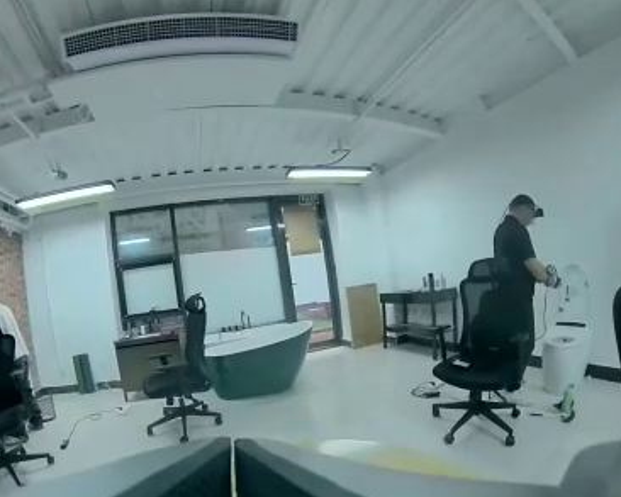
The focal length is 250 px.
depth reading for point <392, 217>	5.6 metres
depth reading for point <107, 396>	2.8 metres
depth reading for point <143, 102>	1.9 metres
